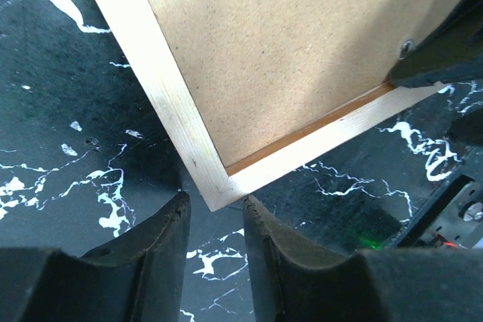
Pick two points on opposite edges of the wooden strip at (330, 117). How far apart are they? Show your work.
Real span ≈ 9.6 cm
Endpoints: (227, 172), (391, 85)
Span in the image = √((391 - 227)² + (172 - 85)²) = 186 px
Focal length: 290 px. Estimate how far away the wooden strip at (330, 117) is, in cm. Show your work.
Distance from the camera = focal length · real span / span in the image = 290 · 9.6 / 186 = 15.0 cm
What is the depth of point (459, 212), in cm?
26.5
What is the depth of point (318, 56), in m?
0.130
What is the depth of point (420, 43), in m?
0.145
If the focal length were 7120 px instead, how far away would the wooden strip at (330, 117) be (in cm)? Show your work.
Distance from the camera = focal length · real span / span in the image = 7120 · 9.6 / 186 = 367.5 cm
